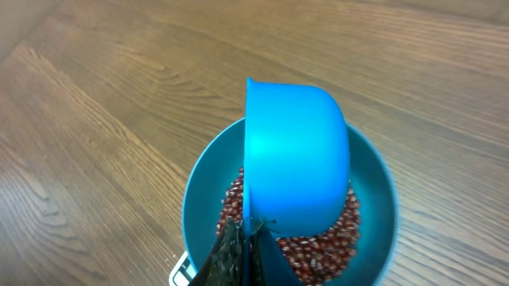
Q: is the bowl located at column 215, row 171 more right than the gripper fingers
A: no
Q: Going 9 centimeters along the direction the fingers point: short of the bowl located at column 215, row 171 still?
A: yes
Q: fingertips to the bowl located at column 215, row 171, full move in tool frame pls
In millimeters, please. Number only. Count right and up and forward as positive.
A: [-37, -60, 145]
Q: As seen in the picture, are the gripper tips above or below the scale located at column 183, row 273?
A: above
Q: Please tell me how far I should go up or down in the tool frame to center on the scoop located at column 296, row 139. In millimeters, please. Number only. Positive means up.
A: 28
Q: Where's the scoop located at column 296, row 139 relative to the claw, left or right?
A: right
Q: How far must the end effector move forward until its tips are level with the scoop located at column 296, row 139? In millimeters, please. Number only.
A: 25
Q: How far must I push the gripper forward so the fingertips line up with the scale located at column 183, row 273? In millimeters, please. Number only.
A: 125
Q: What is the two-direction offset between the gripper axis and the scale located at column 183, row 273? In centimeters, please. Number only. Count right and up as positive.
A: [-7.7, -18.0]
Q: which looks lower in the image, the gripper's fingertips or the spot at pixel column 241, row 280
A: the spot at pixel column 241, row 280
